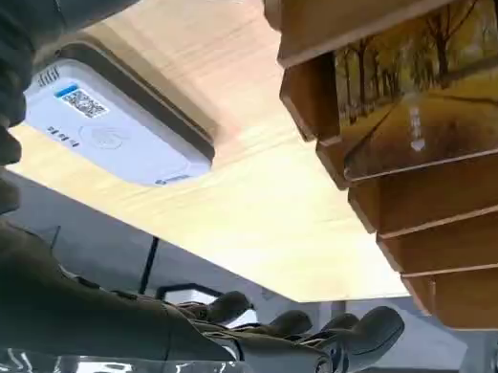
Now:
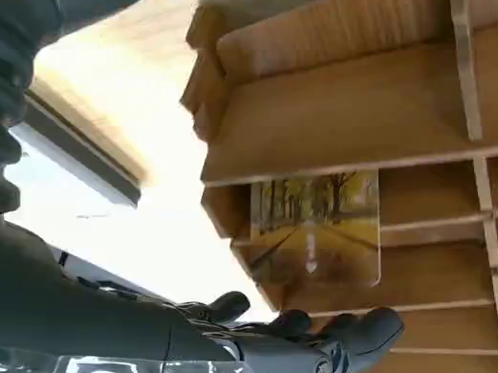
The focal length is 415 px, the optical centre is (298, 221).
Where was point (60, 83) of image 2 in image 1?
[127, 29]
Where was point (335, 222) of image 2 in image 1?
[444, 85]
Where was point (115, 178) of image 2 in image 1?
[187, 132]
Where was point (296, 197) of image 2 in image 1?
[391, 70]
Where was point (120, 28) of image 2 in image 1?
out of view
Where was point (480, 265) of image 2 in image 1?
out of view
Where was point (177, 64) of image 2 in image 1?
out of view
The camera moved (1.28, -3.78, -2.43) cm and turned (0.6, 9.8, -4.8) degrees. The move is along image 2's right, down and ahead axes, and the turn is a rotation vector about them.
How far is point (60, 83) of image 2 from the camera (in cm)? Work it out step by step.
Match in image 1: (127, 29)
Lens distortion: small
Corrected for the turn = (127, 29) rotated by (-0.6, -9.8, 4.8) degrees = (57, 0)
Disparity in y = 0 - 83 = -83 px
Pixels from centre = 0 - 221 = -221 px
Depth = (focal length * move down - pixels from centre * move ahead) / disparity = (415 * (-3.78) - (-221) * (-2.43)) / (-83) = (-1568.7 - 537.03) / (-83) = -2105.73 / (-83) = 25.4 cm
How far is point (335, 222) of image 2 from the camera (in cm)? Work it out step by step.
Match in image 1: (444, 85)
Lens distortion: small
Corrected for the turn = (444, 85) rotated by (-0.6, -9.8, 4.8) degrees = (378, 105)
Disparity in y = 105 - 222 = -117 px
Pixels from centre = 105 - 221 = -116 px
Depth = (focal length * move down - pixels from centre * move ahead) / disparity = (415 * (-3.78) - (-116) * (-2.43)) / (-117) = (-1568.7 - 281.88) / (-117) = -1850.58 / (-117) = 15.8 cm
